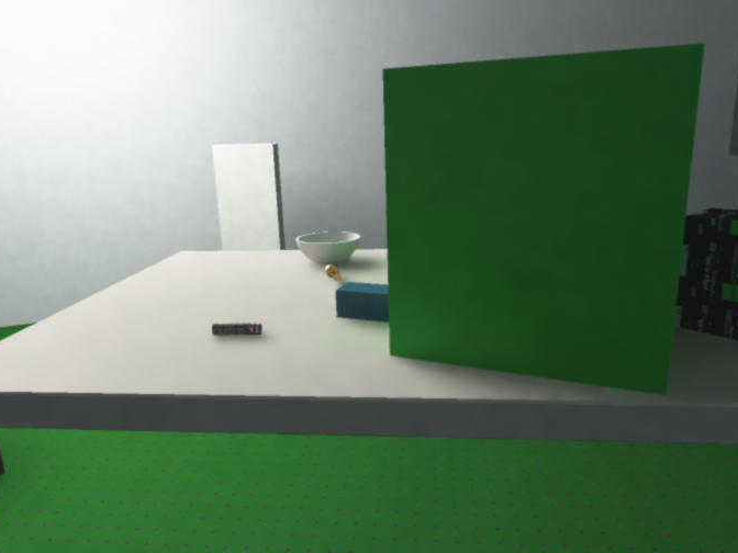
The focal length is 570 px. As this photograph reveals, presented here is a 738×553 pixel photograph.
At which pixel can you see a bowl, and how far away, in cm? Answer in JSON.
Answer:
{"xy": [328, 250], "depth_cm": 75.6}

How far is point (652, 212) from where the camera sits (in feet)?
1.158

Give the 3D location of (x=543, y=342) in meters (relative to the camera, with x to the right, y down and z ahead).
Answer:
(0.124, 0.047, 0.403)

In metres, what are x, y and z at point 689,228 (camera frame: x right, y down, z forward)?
(0.271, -0.040, 0.477)

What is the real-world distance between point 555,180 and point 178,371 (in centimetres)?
31.2

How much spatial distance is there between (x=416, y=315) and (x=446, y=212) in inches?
3.34

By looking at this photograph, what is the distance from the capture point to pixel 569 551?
1.340 meters

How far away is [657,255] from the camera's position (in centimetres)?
35.8

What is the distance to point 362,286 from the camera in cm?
55.9

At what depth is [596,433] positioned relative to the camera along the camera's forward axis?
37.6 cm

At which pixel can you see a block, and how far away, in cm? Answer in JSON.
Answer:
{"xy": [362, 302], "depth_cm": 54.3}

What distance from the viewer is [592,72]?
0.349 m

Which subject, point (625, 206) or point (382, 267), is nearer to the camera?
point (625, 206)

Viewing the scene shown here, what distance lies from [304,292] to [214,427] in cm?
26.3

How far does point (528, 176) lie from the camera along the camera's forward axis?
37.9 cm

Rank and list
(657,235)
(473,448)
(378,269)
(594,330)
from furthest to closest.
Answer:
(473,448) > (378,269) > (594,330) > (657,235)

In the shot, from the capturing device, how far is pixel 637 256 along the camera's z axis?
363 mm

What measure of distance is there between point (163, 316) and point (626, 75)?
0.466 meters

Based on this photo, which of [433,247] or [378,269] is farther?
[378,269]

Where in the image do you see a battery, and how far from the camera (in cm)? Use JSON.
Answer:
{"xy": [236, 328], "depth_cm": 51.2}
